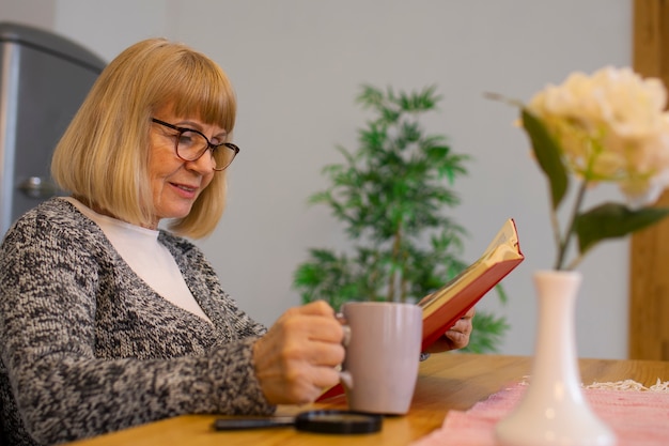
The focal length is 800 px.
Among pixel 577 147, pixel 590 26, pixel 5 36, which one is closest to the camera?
pixel 577 147

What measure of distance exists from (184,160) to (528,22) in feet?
8.25

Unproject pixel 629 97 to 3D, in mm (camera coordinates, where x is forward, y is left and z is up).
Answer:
(583, -217, 92)

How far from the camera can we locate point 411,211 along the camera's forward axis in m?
3.10

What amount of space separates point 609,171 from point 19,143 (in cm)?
261

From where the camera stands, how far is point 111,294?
119 cm

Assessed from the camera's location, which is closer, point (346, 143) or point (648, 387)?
point (648, 387)

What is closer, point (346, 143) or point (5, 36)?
point (5, 36)

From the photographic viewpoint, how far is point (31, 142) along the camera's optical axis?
2877 mm

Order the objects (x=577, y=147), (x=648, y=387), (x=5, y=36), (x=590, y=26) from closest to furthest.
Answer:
(x=577, y=147) → (x=648, y=387) → (x=5, y=36) → (x=590, y=26)

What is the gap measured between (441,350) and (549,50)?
2.47m

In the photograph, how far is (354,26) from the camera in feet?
12.3

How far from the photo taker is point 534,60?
3473mm

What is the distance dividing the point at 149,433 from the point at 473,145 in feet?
9.63

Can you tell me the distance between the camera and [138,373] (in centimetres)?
88

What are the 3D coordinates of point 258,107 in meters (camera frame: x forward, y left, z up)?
(3.86, 0.37, 0.56)

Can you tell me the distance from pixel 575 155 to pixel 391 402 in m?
0.36

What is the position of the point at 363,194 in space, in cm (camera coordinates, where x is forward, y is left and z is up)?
(337, -12, 12)

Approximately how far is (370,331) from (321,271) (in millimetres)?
2415

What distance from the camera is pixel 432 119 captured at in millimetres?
3572

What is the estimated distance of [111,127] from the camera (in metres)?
1.31

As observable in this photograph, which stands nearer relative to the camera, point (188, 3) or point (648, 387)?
point (648, 387)

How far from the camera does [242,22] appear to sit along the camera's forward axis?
3.92 metres
